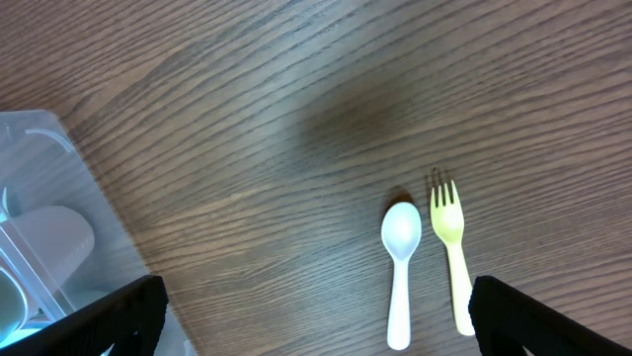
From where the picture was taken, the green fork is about 25.8 cm away.
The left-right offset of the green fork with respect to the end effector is 10.7 cm to the right.
